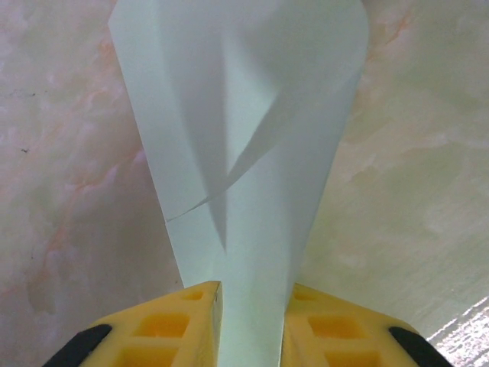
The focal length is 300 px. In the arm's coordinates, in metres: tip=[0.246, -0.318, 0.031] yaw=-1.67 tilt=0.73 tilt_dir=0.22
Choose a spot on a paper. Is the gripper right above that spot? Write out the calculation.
Paper: at (244, 153)
Where the gripper would land: (259, 272)
Gap right in the picture ~ -0.005 m
Gap up in the picture ~ 0.044 m
Picture right, in the arm's axes = (cos(yaw), sin(yaw)) = (cos(-1.67), sin(-1.67)) = (-0.099, -0.995)
Picture up, in the arm's axes = (-sin(yaw), cos(yaw)) = (0.995, -0.099)
Move = gap right * picture right + gap up * picture up = -0.005 * (-0.099, -0.995) + 0.044 * (0.995, -0.099) = (0.044, 0.001) m
New position = tip + move = (0.246, -0.318) + (0.044, 0.001) = (0.290, -0.317) m
Length of the move = sqrt(0.044**2 + 0.001**2) = 0.044 m
Lined up (within 0.02 m)? 0.044 >= 0.02, so no
